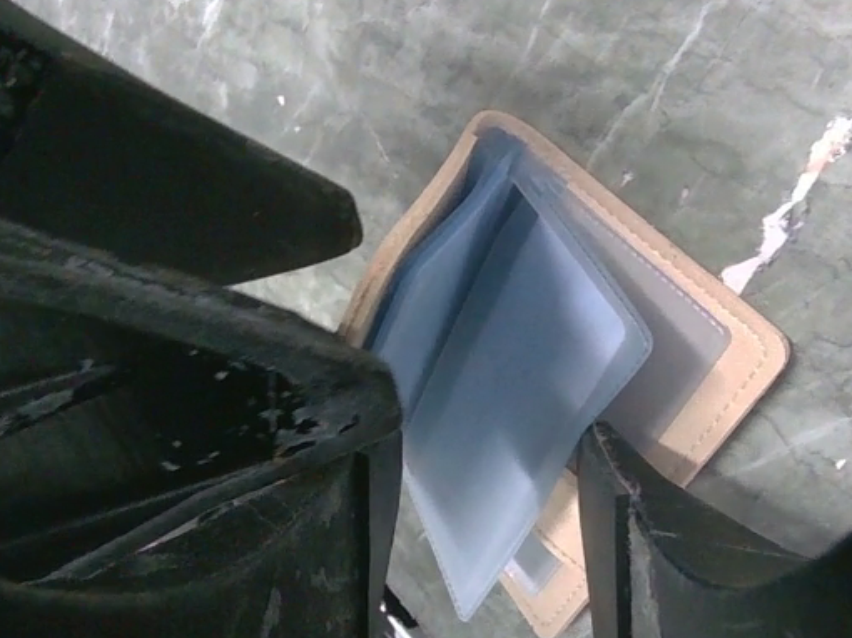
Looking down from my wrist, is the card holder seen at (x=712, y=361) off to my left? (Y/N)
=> N
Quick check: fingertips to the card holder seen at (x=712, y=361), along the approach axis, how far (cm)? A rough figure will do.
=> About 1 cm
